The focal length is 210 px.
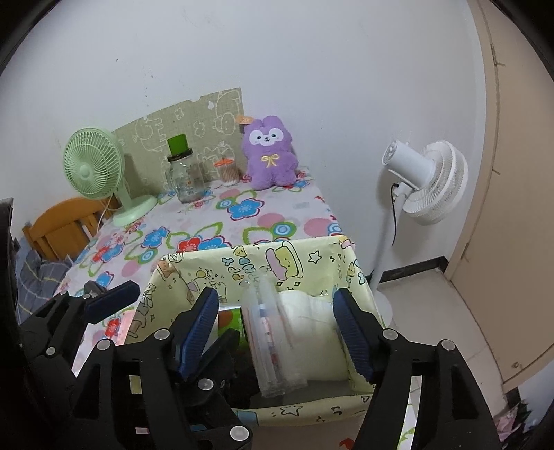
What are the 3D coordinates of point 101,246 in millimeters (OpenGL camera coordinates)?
(-488, -26, -452)

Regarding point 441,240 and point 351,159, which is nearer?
point 351,159

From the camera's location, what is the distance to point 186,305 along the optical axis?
21.9 centimetres

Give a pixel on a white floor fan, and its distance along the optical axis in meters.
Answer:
[426,180], 0.495 meters

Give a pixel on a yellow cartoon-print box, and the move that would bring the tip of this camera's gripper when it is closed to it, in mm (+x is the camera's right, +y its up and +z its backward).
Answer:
(312, 263), offset (35, 11, -79)

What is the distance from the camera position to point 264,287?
0.209 meters

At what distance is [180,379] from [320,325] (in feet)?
0.451

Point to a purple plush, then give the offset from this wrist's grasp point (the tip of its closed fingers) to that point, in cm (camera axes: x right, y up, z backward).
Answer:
[270, 156], offset (-1.3, 24.1, -38.2)

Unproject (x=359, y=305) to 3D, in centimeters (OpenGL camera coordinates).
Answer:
(6.3, -5.1, -14.5)

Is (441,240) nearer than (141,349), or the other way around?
(141,349)

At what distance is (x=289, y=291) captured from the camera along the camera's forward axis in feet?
0.659

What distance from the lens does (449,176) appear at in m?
0.404

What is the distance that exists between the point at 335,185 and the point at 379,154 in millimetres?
202

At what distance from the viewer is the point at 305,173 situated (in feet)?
1.936

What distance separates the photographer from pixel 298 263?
0.208 meters

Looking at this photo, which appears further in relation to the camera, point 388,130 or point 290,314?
point 388,130

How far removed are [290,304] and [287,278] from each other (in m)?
0.036

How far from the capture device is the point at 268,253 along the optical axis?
203mm

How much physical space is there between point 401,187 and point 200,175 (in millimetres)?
589

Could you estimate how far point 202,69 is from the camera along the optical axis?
0.451m

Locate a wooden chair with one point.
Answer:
(62, 222)
